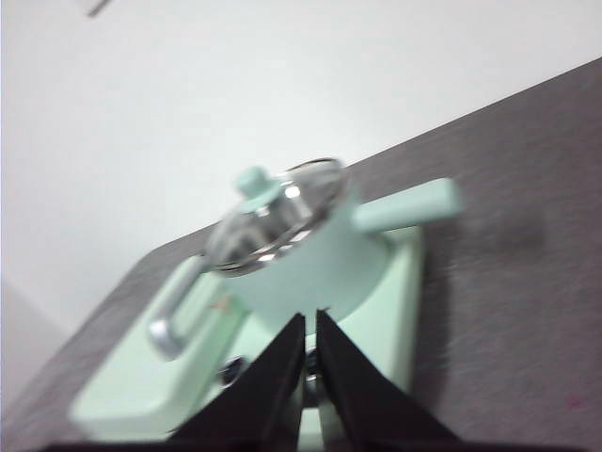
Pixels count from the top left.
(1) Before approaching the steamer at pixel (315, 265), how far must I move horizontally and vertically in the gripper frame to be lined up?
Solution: 0.5 centimetres to the right, 7.9 centimetres down
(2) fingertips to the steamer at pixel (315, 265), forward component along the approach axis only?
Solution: 19.8 centimetres
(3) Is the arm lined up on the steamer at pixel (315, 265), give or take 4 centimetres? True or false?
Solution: false
